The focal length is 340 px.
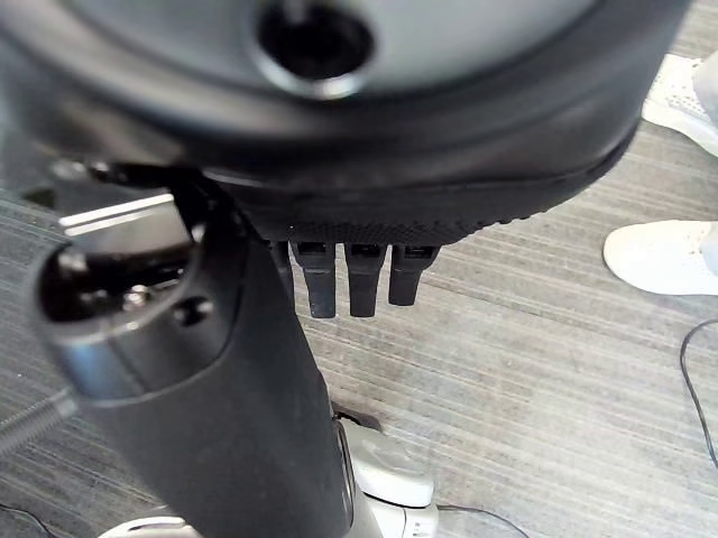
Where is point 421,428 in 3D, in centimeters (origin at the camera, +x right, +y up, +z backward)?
(11.8, -27.0, -62.3)

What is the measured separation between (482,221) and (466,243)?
0.62 metres

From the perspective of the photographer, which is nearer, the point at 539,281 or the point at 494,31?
the point at 494,31

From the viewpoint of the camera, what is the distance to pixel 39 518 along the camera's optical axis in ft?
2.21

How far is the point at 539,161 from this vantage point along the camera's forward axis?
5.8 centimetres

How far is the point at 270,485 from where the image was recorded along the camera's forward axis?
72 mm

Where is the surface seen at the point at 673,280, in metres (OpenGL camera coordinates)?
(0.575, 0.003, -0.610)

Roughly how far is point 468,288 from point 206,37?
2.153 ft

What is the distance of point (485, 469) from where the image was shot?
60.3cm

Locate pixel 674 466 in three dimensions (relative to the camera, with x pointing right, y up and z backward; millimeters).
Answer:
(554, -322, -579)

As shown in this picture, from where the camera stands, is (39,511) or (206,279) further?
(39,511)

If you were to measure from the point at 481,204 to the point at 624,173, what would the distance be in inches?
30.91

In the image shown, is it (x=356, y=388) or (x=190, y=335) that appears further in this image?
(x=356, y=388)

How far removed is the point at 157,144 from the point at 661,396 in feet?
2.70

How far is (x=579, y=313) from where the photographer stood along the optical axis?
62.5cm

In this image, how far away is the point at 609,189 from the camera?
25.47 inches

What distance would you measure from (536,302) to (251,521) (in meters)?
0.67

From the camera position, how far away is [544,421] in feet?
1.99

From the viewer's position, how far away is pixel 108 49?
0.04 metres

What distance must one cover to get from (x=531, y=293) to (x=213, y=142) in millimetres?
687

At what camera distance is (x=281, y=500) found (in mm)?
76
